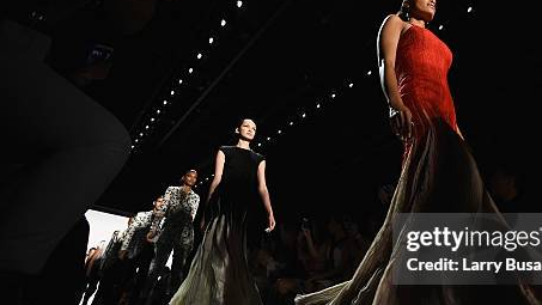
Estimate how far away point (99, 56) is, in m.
1.731
